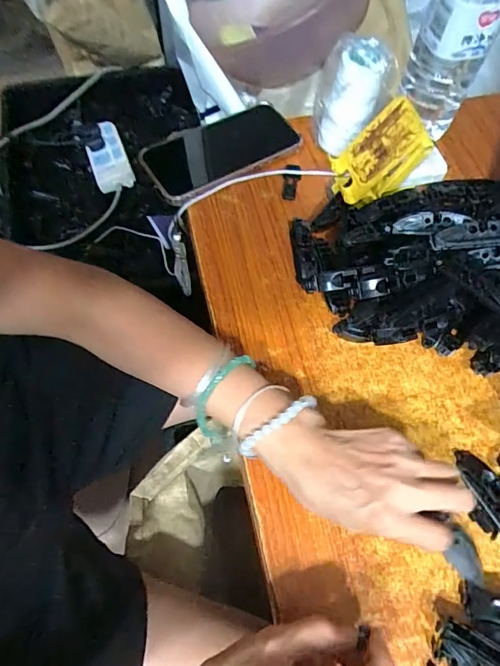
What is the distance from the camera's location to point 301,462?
29.8cm

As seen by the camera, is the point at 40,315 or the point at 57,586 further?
the point at 57,586

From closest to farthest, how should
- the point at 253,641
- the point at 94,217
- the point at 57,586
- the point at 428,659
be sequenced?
1. the point at 253,641
2. the point at 428,659
3. the point at 57,586
4. the point at 94,217

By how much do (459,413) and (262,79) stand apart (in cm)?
65.5

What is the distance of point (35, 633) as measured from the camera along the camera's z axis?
380 millimetres

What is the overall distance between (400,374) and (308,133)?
0.305m

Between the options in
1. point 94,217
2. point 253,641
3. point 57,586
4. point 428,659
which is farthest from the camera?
point 94,217

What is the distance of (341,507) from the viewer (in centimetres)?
27.9

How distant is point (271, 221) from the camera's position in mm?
448

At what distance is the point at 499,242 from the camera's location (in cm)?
35.6

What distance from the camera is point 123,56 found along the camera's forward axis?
39.94 inches

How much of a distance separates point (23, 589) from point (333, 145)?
1.772ft

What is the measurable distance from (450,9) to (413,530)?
1.429 feet

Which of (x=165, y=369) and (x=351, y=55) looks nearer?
(x=165, y=369)

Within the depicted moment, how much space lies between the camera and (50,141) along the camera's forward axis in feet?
3.063

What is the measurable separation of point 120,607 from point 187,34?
76.9 cm

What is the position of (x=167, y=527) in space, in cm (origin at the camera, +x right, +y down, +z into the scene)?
(-10.9, 25.6, 57.4)

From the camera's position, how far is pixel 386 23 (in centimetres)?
62.0

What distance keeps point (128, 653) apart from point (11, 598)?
115mm

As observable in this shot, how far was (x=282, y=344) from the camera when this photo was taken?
39.1 centimetres

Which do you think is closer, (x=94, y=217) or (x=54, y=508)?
(x=54, y=508)

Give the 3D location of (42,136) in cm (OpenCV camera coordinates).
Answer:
(-44.7, -42.2, 94.1)

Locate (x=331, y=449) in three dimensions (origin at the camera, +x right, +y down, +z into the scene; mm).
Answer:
(55, 79, 296)
